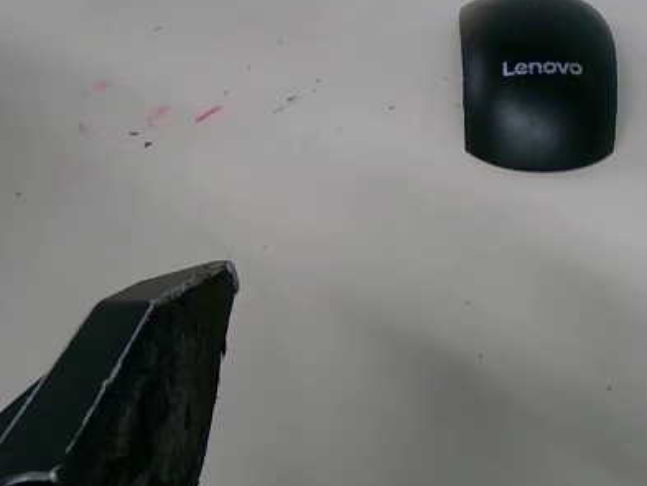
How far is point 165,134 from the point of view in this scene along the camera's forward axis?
0.25 metres

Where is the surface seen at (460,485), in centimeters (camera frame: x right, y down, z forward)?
(2.8, 5.0, 13.1)

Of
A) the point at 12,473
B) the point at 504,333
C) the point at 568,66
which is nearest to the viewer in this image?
the point at 12,473

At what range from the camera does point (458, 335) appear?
0.16 m

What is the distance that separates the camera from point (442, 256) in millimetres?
186

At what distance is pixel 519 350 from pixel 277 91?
0.492 feet

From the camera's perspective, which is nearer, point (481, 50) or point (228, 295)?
point (228, 295)

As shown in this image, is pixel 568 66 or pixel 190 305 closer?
pixel 190 305

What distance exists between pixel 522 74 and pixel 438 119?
38mm

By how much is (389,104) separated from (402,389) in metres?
0.12

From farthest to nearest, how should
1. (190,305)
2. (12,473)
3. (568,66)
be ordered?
(568,66) → (190,305) → (12,473)

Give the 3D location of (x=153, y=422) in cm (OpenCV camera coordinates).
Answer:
(-1.8, 1.9, 7.2)

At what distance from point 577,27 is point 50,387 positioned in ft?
0.69

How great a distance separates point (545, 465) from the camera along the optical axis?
12.6cm

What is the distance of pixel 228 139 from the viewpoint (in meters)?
0.24

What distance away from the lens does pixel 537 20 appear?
219 mm

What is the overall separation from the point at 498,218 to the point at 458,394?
0.215 feet

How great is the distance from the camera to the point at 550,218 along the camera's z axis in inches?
7.49

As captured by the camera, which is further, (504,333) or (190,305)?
(504,333)

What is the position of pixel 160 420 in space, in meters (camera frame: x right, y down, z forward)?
(-0.018, 0.020, 0.074)

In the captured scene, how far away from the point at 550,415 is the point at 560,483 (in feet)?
0.06

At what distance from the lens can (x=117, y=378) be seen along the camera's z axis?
2.59 inches

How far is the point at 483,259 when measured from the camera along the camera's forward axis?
0.597ft
